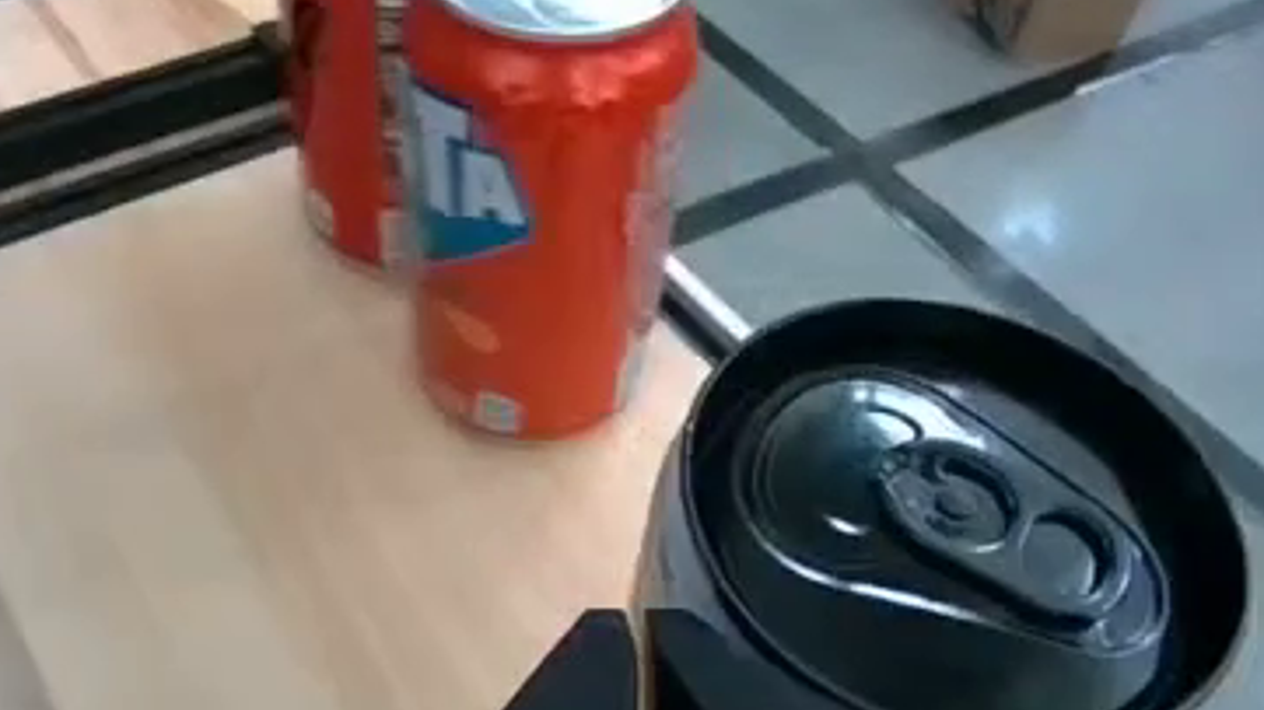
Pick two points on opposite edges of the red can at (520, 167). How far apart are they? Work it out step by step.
Real size ≈ 5.7 cm
Endpoints: (411, 167), (674, 167)
Size in pixels = 674 − 411 = 263 px
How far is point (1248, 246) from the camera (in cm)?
177.9
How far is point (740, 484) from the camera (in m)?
0.15
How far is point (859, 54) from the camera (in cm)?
204.6
